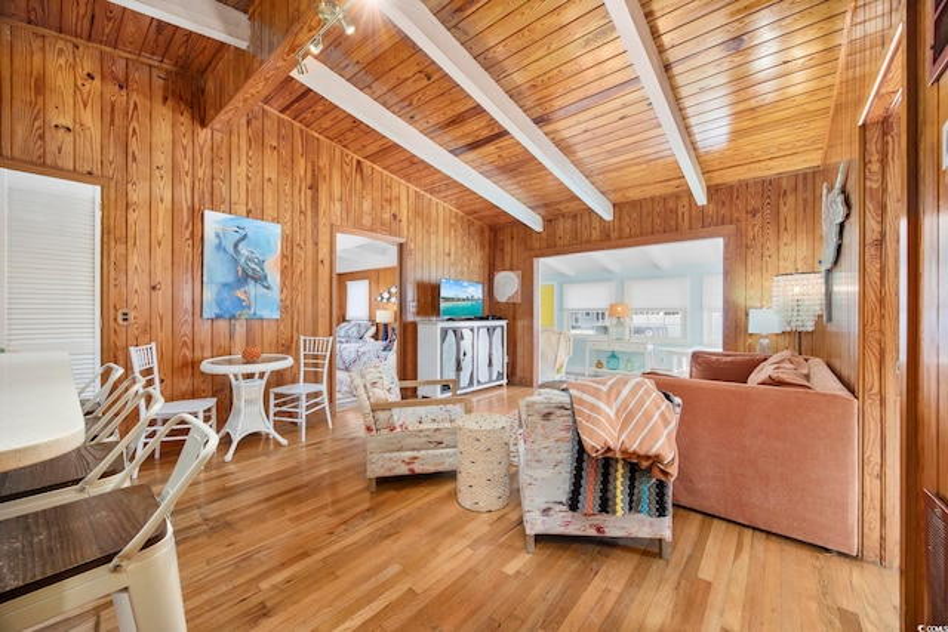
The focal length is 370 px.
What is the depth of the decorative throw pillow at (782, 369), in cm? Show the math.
Edge pixels: (746, 381), (810, 386)
Actual span: about 36.7 cm
Span in pixels = sqrt((810 - 746)^2 + (386 - 381)^2) = 64 px
Distance = focal length * actual span / span in pixels = 370 * 36.7 / 64 = 212.2 cm
